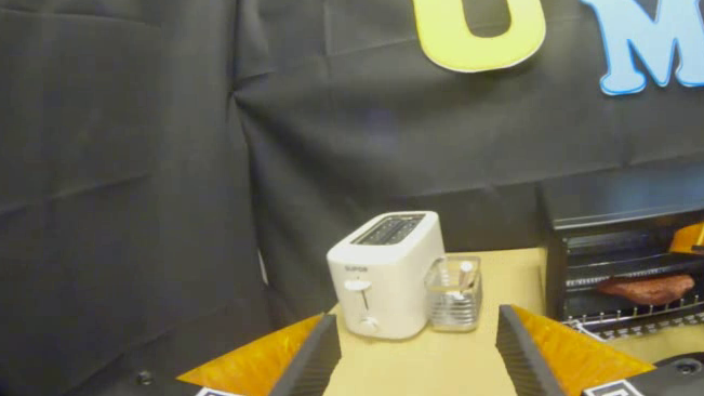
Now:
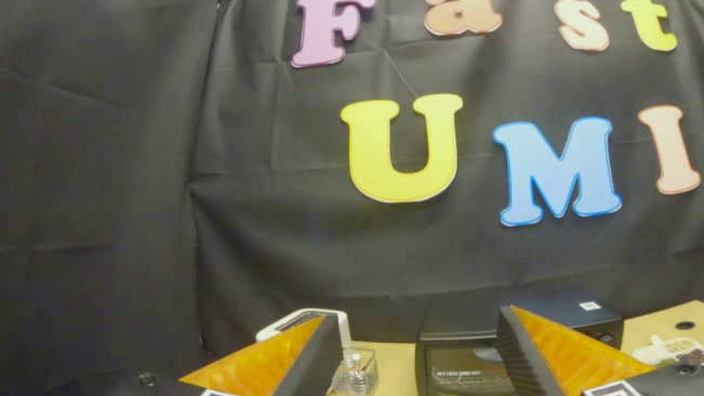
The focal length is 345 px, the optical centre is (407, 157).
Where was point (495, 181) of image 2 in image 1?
[589, 45]
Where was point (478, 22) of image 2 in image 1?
out of view
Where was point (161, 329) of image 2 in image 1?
[216, 263]
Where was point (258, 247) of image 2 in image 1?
[323, 148]
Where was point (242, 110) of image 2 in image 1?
[285, 4]
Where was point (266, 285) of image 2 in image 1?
[334, 192]
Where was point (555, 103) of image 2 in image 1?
out of view
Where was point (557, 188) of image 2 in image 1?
[657, 54]
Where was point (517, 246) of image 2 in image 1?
[622, 120]
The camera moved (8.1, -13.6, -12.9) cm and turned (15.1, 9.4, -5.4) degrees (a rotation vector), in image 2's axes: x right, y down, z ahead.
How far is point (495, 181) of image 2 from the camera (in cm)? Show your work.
Match in image 1: (589, 45)
Lens distortion: too large to triangulate
Depth by eye ~ 94.7 cm
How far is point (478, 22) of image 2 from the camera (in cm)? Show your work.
Match in image 1: out of view, so can't triangulate
Depth by eye ~ 110.9 cm
